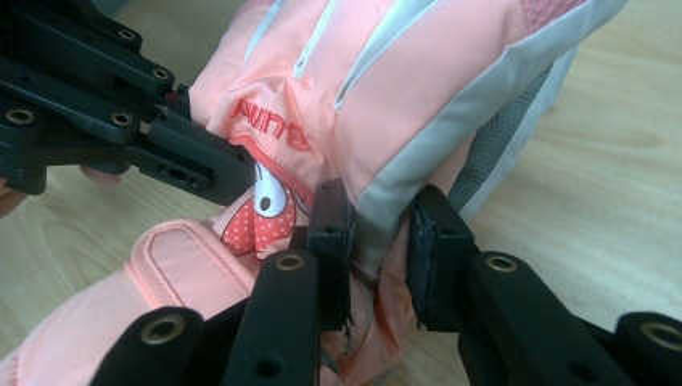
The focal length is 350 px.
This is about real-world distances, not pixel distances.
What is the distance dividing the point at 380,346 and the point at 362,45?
8.4cm

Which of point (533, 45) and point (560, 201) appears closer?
point (533, 45)

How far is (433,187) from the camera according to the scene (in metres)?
0.099

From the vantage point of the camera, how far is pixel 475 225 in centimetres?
17.6

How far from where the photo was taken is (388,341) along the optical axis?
10.7 cm

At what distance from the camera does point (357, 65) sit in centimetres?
8.6

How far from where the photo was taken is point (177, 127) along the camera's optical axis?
108 millimetres

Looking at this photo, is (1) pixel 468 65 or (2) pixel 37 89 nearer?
(1) pixel 468 65

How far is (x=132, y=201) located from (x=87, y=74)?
12.9 cm

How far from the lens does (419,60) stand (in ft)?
0.251

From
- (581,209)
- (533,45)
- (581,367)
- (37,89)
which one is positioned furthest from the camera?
(581,209)

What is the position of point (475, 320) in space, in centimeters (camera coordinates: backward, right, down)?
(-6.9, 2.7, 2.6)

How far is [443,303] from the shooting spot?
7.8 centimetres

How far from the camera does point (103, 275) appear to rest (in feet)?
0.697

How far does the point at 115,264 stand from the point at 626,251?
0.902 ft

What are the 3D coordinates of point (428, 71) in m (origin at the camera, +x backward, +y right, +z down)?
(-0.075, 0.019, -0.026)

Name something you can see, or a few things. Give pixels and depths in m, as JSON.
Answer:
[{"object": "glove", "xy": [378, 242], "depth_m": 0.094}]

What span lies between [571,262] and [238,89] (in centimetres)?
16.0
